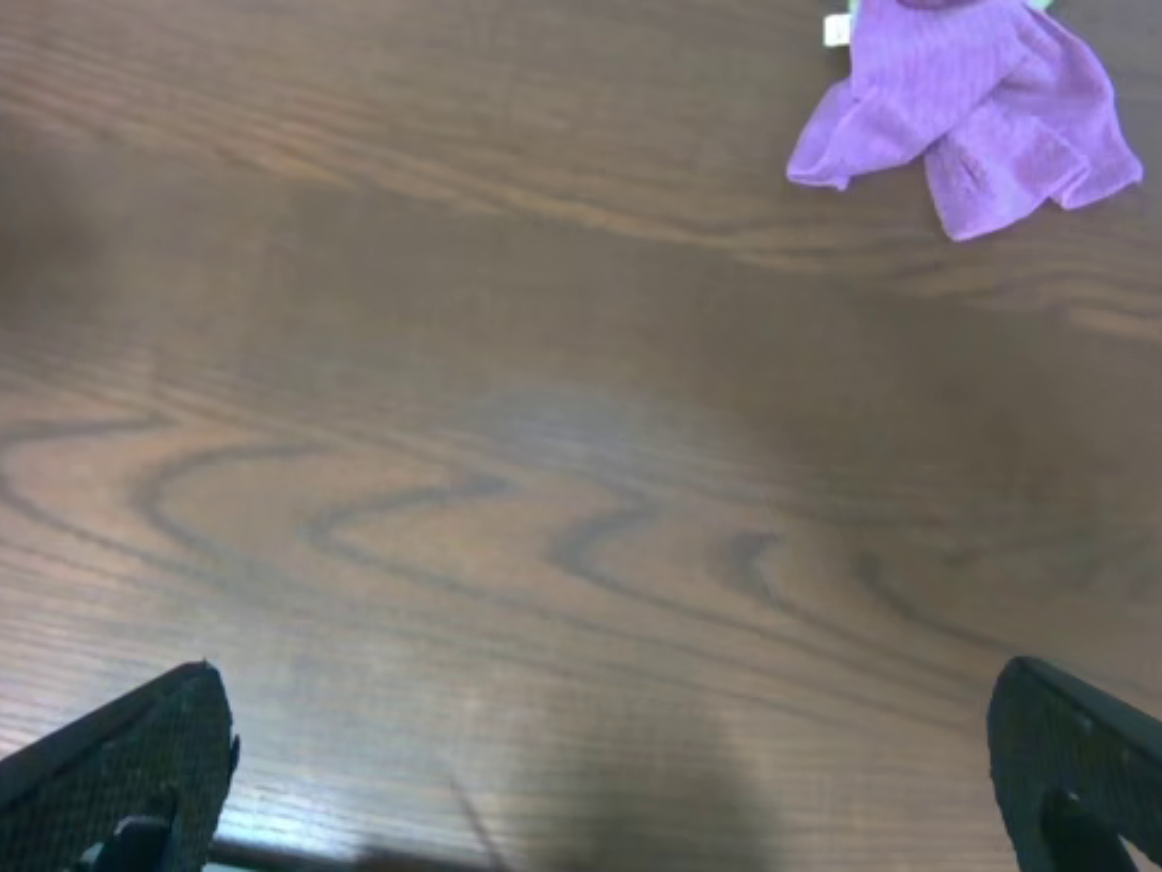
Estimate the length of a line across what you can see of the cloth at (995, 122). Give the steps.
True span ~ 21.4 cm
Opposite edges: (854, 73), (1142, 173)
Apparent span = sqrt((1142 - 854)**2 + (173 - 73)**2) = 305 px
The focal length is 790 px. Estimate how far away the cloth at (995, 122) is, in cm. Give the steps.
Distance = focal length * true span / apparent span = 790 * 21.4 / 305 = 55.4 cm
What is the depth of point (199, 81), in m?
0.535
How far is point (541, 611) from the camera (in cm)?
42.5
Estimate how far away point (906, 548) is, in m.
0.452
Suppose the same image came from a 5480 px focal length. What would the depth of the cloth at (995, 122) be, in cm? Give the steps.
Distance = focal length * true span / apparent span = 5480 * 21.4 / 305 = 384.5 cm
